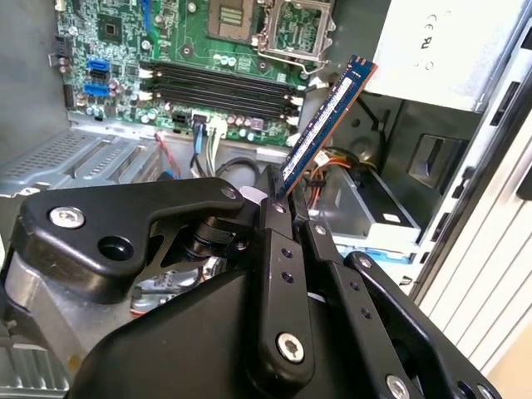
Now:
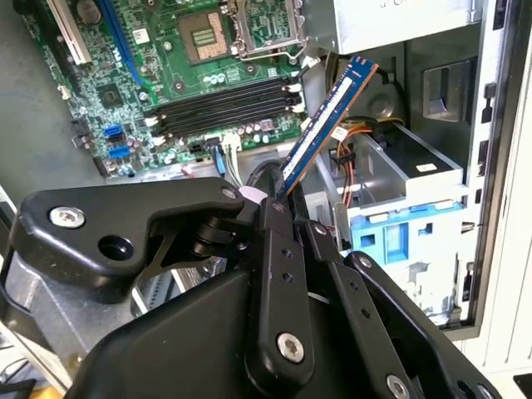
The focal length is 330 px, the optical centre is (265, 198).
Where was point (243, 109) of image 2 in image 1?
[241, 100]
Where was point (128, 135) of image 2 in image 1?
[113, 76]
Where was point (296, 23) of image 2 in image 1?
[322, 43]
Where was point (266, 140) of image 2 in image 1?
[250, 138]
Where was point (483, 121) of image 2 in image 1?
[453, 196]
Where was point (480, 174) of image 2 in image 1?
[433, 239]
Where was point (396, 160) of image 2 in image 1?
[366, 201]
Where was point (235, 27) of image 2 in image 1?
[265, 20]
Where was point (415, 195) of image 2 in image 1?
[374, 239]
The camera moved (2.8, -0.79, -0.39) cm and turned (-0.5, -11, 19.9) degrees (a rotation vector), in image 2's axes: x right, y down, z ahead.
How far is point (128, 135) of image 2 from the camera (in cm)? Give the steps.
In image 1: (113, 76)
Lens distortion: small
Without the rotation = (113, 76) rotated by (0.5, 11, -19.9) degrees = (153, 126)
Shift in x = 153 - 128 = 25 px
Pixels from centre = 153 - 265 = -112 px
Depth = (focal length * move right - pixels from centre * move ahead) / shift = (330 * 2.8 - (-112) * (-0.39)) / 25 = (924 - 43.68) / 25 = 880.32 / 25 = 35.2 cm
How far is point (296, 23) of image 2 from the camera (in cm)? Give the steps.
In image 1: (322, 43)
Lens distortion: small
Without the rotation = (322, 43) rotated by (0.5, 11, -19.9) degrees = (329, 12)
Shift in x = 329 - 296 = 33 px
Pixels from centre = 329 - 265 = 64 px
Depth = (focal length * move right - pixels from centre * move ahead) / shift = (330 * 2.8 - 64 * (-0.39)) / 33 = (924 - (-24.96)) / 33 = 948.96 / 33 = 28.8 cm
